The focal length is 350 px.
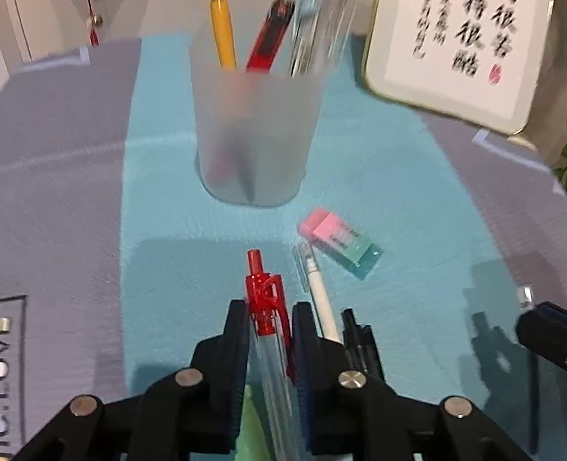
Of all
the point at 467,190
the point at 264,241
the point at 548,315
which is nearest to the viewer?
the point at 548,315

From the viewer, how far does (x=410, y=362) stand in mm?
168

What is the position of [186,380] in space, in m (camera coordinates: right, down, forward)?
(-0.024, 0.038, 0.079)

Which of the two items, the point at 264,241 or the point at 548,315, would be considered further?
the point at 264,241

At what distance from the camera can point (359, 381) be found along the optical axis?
80mm

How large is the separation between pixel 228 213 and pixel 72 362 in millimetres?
126

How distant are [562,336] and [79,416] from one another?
182 millimetres

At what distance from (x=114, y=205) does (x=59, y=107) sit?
5.55 inches

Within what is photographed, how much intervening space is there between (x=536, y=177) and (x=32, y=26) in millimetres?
775

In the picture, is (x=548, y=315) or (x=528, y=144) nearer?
(x=548, y=315)

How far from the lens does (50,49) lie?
46.4 cm

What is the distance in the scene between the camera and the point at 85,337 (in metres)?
0.153

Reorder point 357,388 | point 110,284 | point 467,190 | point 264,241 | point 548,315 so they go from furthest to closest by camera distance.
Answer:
point 467,190, point 264,241, point 110,284, point 548,315, point 357,388

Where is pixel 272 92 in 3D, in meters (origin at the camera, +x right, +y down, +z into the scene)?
(-0.005, -0.060, 0.143)

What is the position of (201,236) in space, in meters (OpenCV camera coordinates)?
(-0.048, 0.003, 0.197)

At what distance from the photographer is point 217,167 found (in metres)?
0.190

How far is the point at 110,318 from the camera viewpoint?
0.162 m

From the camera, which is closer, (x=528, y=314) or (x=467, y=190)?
(x=528, y=314)

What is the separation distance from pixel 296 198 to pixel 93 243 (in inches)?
5.14

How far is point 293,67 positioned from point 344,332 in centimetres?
14.4

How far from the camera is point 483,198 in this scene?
245 millimetres

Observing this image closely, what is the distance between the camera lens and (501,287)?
200 mm

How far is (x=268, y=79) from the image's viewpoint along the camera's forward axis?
0.137 meters
